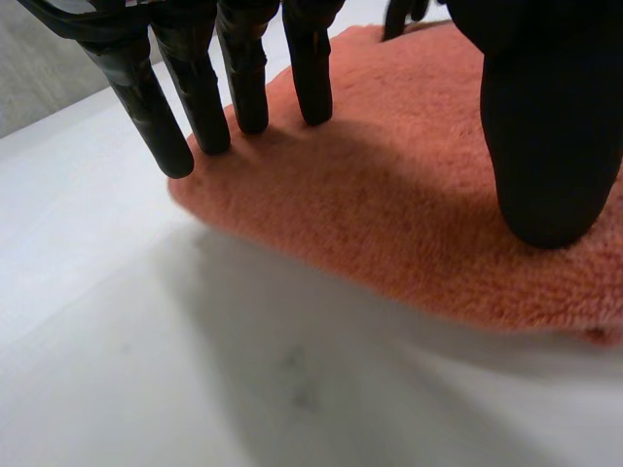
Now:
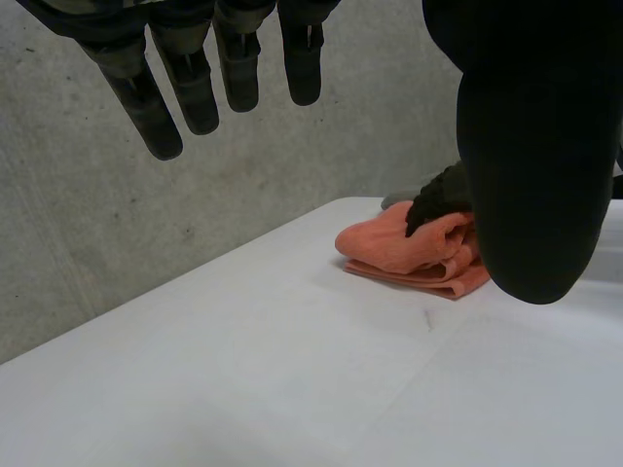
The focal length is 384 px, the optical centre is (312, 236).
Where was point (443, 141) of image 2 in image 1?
out of view
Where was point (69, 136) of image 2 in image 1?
out of view
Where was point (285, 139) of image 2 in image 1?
out of view
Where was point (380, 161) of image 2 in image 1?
out of view
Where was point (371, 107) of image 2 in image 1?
out of view
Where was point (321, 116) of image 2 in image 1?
out of view
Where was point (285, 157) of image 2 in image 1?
out of view
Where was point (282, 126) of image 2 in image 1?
out of view
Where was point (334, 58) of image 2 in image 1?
out of view
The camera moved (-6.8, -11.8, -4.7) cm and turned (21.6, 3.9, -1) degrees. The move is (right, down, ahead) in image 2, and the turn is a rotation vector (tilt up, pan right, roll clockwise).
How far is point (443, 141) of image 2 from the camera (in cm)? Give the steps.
Same point in image 1: out of view, so can't triangulate
Depth ≈ 139.9 cm
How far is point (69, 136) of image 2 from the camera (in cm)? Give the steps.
Same point in image 1: out of view, so can't triangulate
Depth ≈ 60.9 cm
